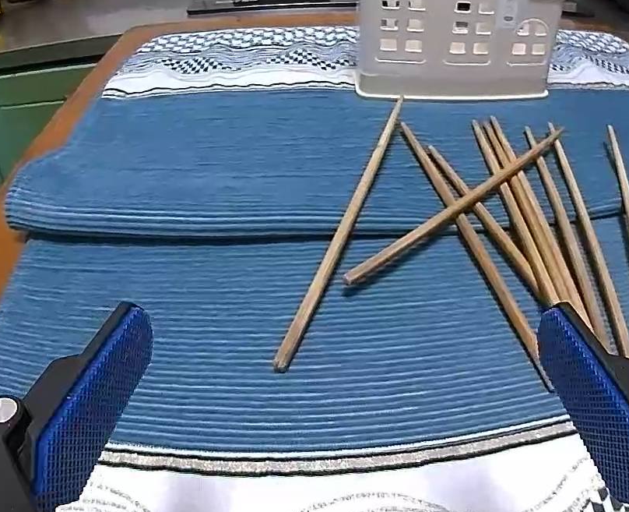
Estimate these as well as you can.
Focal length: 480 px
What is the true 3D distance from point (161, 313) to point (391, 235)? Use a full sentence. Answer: The segment joining point (161, 313) and point (391, 235) has a length of 14.9 centimeters.
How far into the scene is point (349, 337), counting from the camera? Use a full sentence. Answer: The image puts point (349, 337) at a depth of 25.2 centimeters.
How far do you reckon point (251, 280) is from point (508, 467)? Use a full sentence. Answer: The Euclidean distance from point (251, 280) to point (508, 467) measures 17.3 centimeters.
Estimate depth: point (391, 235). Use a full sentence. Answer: The depth of point (391, 235) is 30.2 centimeters.
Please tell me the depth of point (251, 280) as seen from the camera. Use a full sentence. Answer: Point (251, 280) has a depth from the camera of 28.1 centimeters.
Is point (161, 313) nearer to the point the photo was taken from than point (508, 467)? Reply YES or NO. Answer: NO.
